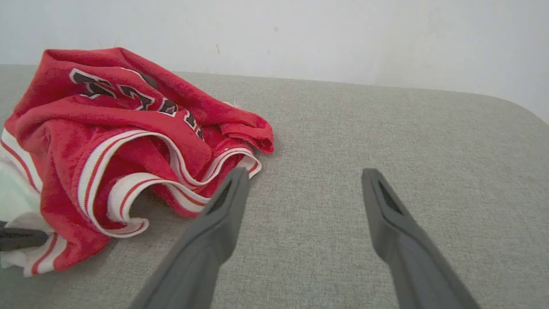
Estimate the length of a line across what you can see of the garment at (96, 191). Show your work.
Physical span: about 16.9 cm
Opposite edges: (43, 272), (175, 76)
Apparent span = sqrt((175 - 43)^2 + (272 - 76)^2) = 236 px
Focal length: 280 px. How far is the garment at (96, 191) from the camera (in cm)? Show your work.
Depth = focal length * physical span / apparent span = 280 * 16.9 / 236 = 20.1 cm
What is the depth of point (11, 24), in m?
0.596
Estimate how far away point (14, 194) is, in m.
0.211
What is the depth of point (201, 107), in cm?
25.6
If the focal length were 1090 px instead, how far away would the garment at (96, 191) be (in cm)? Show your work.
Depth = focal length * physical span / apparent span = 1090 * 16.9 / 236 = 78.1 cm
